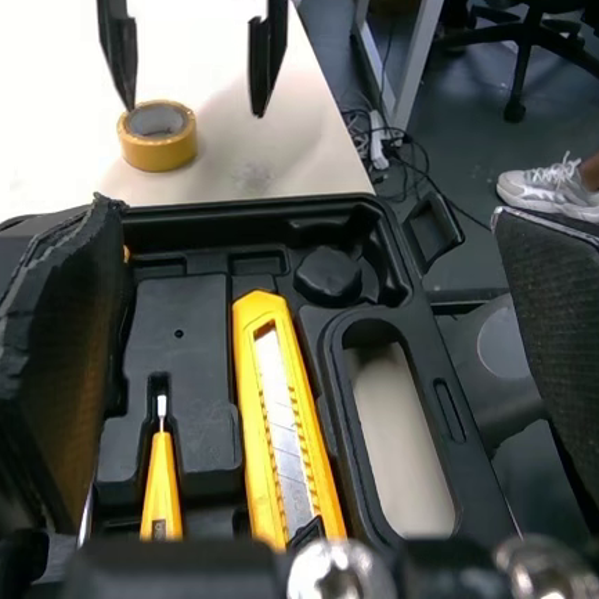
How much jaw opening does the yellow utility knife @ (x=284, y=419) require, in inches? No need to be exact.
About 1 inch across.
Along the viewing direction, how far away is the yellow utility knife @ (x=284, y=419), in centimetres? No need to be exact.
Approximately 22 centimetres.
